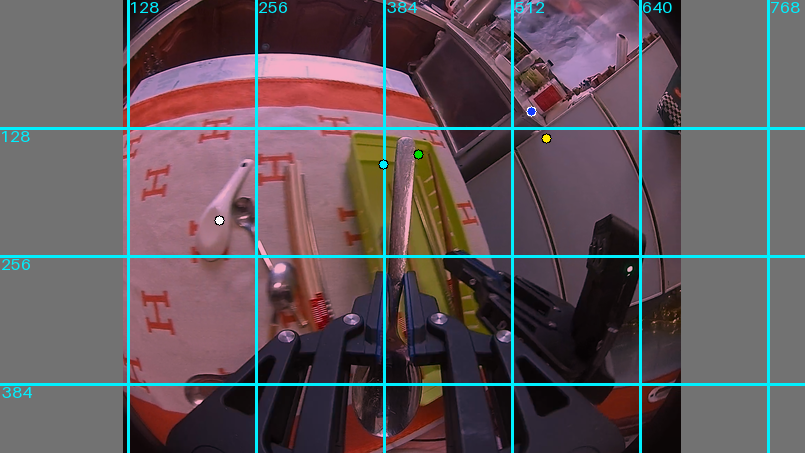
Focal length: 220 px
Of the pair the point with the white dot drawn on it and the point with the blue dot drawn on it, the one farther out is the point with the blue dot drawn on it.
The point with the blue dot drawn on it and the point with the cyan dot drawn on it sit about six hundred thirty-six millimetres from each other.
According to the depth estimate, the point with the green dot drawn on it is two hundred ninety-six millimetres from the camera.
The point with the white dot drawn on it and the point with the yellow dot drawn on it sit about seven hundred thirty millimetres from each other.
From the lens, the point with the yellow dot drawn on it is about four hundred eighty-four millimetres away.
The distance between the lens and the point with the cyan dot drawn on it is two hundred eighty-seven millimetres.
